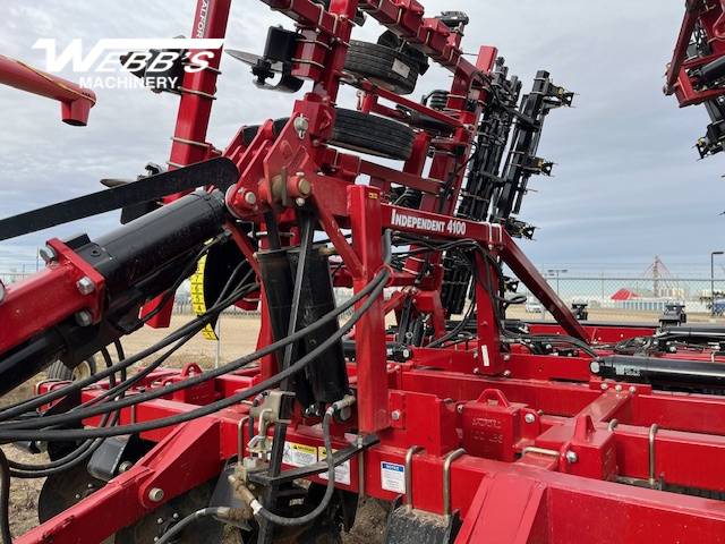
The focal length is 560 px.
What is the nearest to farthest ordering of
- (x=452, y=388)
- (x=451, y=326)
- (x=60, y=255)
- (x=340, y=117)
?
1. (x=60, y=255)
2. (x=452, y=388)
3. (x=340, y=117)
4. (x=451, y=326)

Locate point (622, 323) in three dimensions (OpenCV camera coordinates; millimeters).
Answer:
(2788, 553, 6055)

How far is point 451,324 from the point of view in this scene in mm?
5727

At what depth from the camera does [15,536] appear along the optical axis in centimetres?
352

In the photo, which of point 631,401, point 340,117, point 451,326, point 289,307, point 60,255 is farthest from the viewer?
point 451,326

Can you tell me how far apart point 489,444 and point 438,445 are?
0.41 m

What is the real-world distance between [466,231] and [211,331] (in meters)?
1.45

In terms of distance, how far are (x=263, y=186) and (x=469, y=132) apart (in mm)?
4489

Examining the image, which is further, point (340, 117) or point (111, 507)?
point (340, 117)

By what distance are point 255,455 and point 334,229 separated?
2.77 feet

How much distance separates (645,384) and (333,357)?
1.84 m

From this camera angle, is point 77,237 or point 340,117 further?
point 340,117

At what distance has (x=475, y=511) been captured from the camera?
1.69 metres

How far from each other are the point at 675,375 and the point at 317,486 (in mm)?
1950

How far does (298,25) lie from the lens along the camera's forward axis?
11.8 feet

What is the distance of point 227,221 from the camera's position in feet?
7.21

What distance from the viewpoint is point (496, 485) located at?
1.75 metres

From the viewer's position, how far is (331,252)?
208 centimetres

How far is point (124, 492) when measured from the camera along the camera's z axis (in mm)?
2150

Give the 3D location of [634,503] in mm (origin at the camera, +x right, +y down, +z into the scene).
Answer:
(771, 655, 1598)

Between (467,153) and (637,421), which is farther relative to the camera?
(467,153)

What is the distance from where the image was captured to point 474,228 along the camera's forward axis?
3.18 meters

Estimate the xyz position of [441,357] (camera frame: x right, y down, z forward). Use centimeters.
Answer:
(54, 59, 387)
